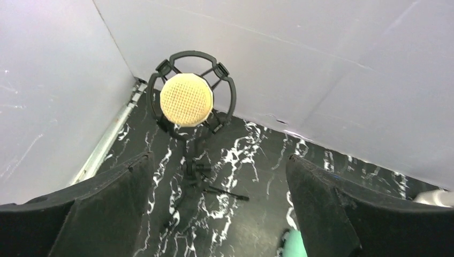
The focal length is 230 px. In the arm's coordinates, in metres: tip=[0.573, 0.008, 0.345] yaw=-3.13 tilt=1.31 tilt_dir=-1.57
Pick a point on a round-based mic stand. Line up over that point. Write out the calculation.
Round-based mic stand: at (196, 169)
Where the gripper would land: (211, 210)
Gap right in the picture ~ -0.032 m
Gap up in the picture ~ 0.074 m
Picture right, in the arm's axes = (cos(yaw), sin(yaw)) = (cos(-3.13), sin(-3.13)) = (-1.000, -0.012)
Picture up, in the arm's axes = (-sin(yaw), cos(yaw)) = (0.012, -1.000)
Move = gap right * picture right + gap up * picture up = -0.032 * (-1.000, -0.012) + 0.074 * (0.012, -1.000) = (0.033, -0.074) m
Goal = tip + move = (0.573, 0.008) + (0.033, -0.074) = (0.606, -0.066) m
Length of the move = sqrt(0.033**2 + (-0.074)**2) = 0.081 m
Already lined up (within 0.02 m)? 0.081 >= 0.02, so no
